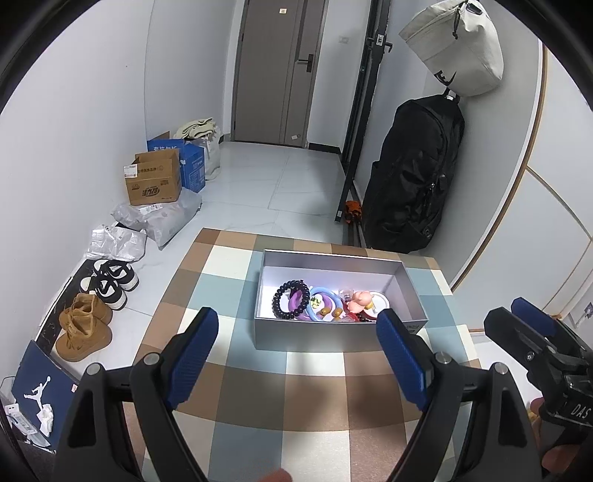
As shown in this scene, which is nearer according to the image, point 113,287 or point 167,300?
point 167,300

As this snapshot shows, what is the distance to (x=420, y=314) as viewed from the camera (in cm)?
22.2

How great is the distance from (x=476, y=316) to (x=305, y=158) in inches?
76.78

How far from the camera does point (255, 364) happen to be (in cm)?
21.8

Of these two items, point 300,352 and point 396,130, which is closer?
point 300,352

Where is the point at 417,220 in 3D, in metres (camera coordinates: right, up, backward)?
(0.298, 0.080, -0.501)

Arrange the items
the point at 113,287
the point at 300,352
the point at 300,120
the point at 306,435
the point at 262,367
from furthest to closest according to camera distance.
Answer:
the point at 300,120, the point at 113,287, the point at 300,352, the point at 262,367, the point at 306,435

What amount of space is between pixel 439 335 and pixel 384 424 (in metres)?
0.16

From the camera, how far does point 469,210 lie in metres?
0.41

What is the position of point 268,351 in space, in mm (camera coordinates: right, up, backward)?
(-30, -108, -233)

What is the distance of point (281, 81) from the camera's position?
1874 millimetres

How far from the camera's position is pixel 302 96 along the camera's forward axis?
1.98 meters

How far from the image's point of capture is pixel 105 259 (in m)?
0.74

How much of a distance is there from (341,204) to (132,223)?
1050mm

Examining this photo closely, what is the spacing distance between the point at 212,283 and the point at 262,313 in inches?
3.25

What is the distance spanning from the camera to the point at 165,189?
0.93 metres

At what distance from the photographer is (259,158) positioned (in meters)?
1.93
